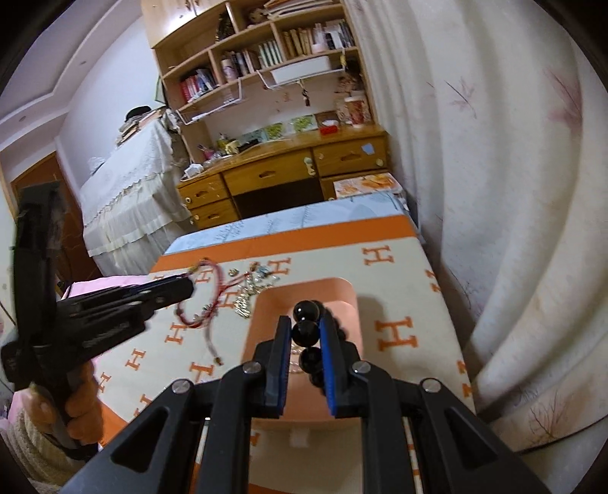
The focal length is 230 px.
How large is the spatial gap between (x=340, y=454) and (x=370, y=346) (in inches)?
5.06

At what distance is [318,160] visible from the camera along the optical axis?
1001 mm

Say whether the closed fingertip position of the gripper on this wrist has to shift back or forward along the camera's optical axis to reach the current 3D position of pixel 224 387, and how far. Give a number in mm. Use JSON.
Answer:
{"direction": "back", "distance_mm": 64}

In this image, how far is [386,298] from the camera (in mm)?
294

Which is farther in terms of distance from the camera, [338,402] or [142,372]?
[142,372]

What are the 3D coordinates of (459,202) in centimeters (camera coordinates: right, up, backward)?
(25.7, 9.9, -31.4)

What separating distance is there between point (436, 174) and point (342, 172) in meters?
0.59

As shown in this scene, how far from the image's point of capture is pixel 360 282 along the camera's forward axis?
1.085 feet

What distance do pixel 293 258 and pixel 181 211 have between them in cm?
124.6

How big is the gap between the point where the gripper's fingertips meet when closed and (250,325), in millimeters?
154

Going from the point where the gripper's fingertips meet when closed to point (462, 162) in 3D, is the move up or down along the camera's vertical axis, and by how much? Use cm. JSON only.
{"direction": "up", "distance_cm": 18.8}

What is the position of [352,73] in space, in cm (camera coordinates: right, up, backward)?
(27.9, 109.6, -100.2)

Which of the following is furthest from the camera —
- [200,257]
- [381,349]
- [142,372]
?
[200,257]

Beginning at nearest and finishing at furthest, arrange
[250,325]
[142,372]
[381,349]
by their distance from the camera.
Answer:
[381,349]
[250,325]
[142,372]

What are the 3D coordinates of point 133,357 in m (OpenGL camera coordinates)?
(-0.320, -0.180, -0.322)

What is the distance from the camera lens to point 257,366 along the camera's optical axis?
0.08 metres

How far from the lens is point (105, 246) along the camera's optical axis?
1.49 meters

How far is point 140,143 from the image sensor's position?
1.14 meters

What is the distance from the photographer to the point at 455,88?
203 mm

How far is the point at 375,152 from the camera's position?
92.9 cm

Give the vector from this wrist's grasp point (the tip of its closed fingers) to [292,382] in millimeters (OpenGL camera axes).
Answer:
(-14, -99, -108)

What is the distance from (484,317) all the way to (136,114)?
207.5 centimetres

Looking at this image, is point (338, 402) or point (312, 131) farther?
point (312, 131)

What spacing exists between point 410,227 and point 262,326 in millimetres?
309

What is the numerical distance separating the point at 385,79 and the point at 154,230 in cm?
155.9

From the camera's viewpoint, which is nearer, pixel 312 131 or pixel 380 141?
pixel 380 141

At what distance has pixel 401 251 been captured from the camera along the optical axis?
354 millimetres
